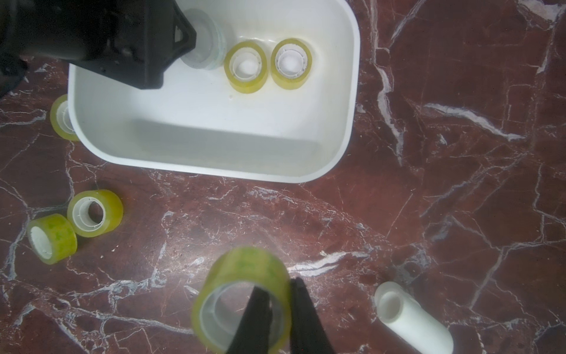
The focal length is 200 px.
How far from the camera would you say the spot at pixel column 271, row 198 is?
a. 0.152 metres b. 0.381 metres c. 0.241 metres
c.

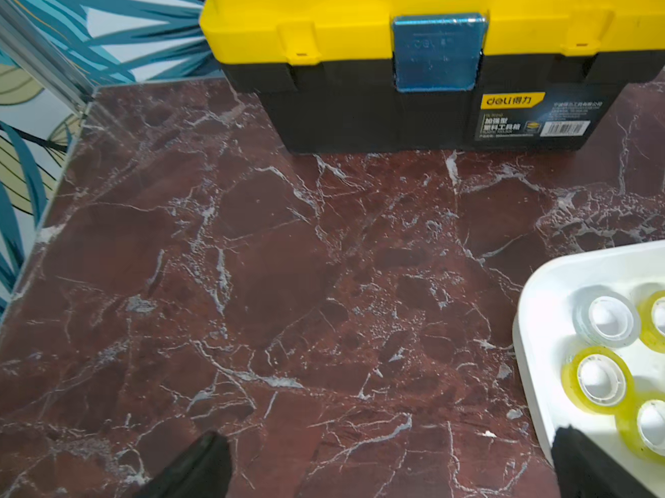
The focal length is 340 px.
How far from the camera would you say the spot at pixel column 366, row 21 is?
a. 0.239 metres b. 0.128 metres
a.

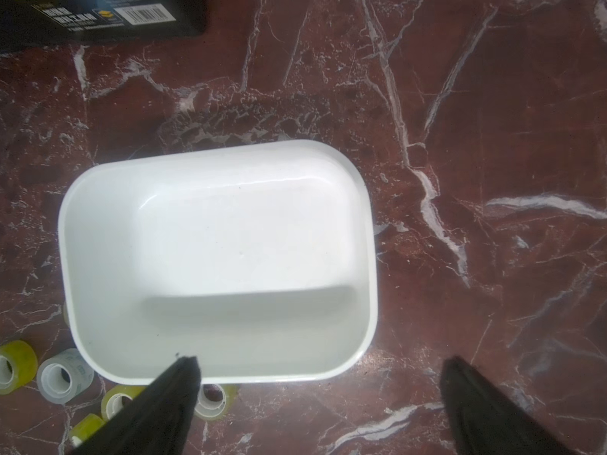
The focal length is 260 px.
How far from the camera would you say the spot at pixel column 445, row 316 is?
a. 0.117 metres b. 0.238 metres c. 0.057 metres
b.

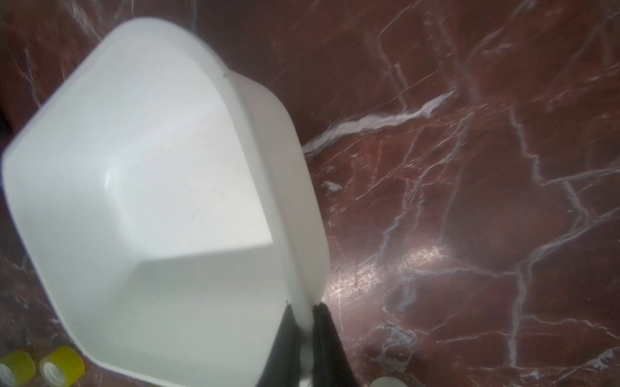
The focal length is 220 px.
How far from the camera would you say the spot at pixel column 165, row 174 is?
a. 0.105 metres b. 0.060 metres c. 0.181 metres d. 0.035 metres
c.

